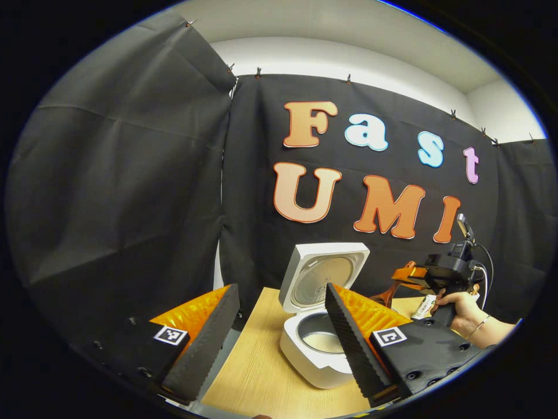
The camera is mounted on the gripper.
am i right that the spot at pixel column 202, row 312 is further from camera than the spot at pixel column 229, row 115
no
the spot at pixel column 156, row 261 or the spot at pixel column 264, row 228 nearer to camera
spot at pixel column 156, row 261
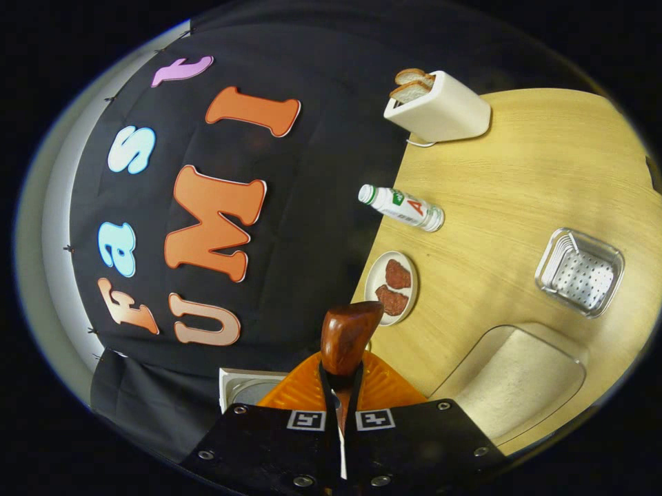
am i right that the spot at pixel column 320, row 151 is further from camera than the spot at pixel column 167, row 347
no
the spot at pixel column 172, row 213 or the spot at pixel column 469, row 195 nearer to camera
spot at pixel column 469, row 195
